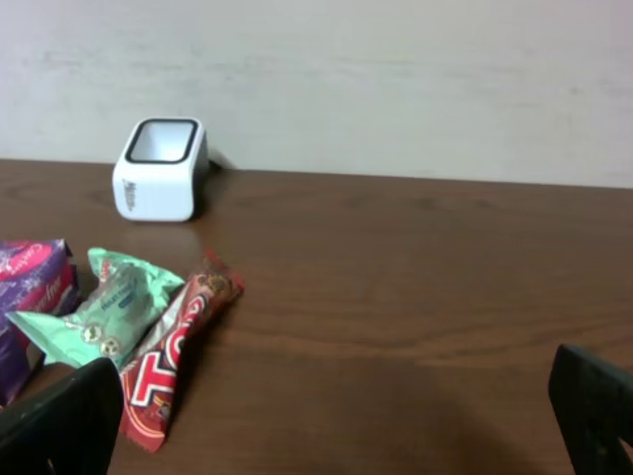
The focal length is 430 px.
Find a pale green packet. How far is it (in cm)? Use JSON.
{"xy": [99, 331], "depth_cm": 28.1}
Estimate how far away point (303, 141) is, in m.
0.595
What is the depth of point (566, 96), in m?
0.542
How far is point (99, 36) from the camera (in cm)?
54.1
